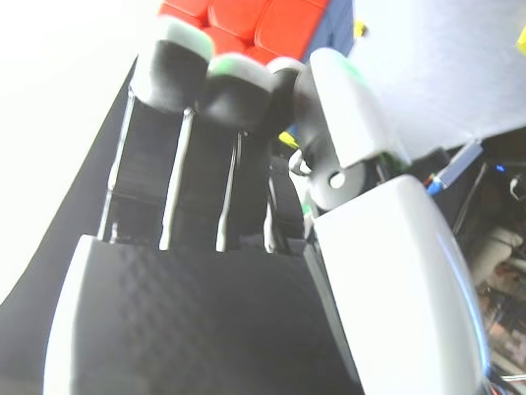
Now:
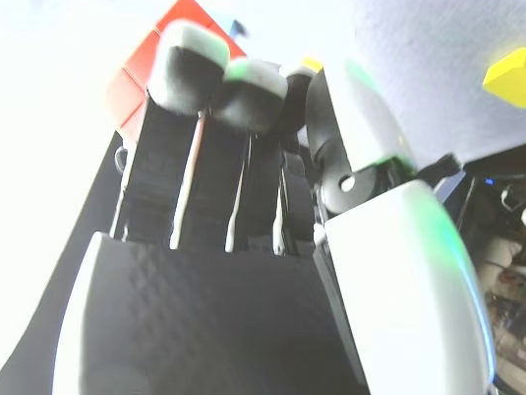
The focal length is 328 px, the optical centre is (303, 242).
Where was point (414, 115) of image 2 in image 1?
[438, 80]
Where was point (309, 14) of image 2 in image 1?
out of view
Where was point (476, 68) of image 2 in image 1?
[512, 27]
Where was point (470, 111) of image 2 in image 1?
[498, 78]
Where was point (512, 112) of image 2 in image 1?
out of view
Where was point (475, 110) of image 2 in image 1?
[503, 77]
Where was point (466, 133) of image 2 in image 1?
[490, 103]
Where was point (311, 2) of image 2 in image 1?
out of view
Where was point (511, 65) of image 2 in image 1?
out of view
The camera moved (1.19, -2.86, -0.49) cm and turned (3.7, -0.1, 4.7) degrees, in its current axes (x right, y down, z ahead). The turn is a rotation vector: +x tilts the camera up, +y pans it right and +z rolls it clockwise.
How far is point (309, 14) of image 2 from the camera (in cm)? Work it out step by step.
In image 1: out of view, so can't triangulate
Depth ≈ 34.2 cm
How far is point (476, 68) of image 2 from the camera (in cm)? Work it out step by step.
In image 1: (512, 27)
Lens distortion: too large to triangulate
Depth ≈ 33.0 cm
